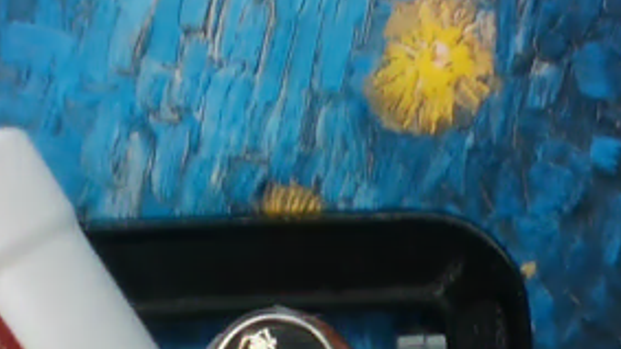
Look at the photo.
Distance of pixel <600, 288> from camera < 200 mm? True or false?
false
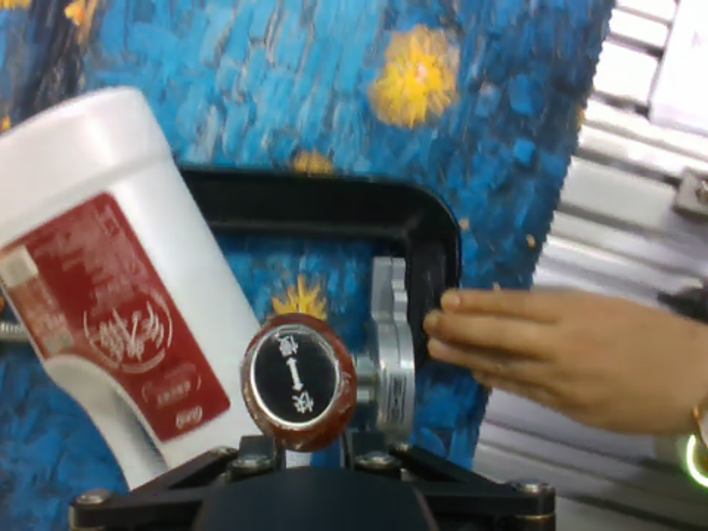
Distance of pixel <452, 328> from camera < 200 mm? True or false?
false
